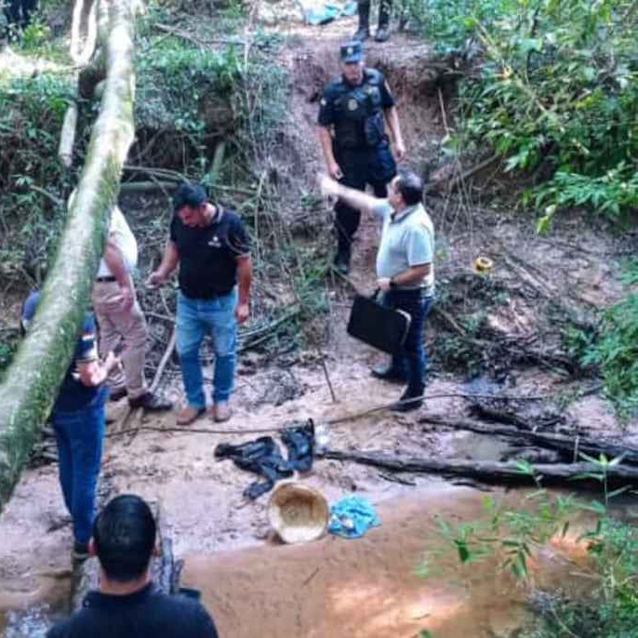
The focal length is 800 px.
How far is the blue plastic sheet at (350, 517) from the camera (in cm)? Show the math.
Edge pixels: (328, 521), (379, 521)
True span ≈ 31.6 cm
Span in pixels = 379 - 328 = 51 px
Distance = focal length × true span / span in pixels = 800 × 31.6 / 51 = 495.7 cm
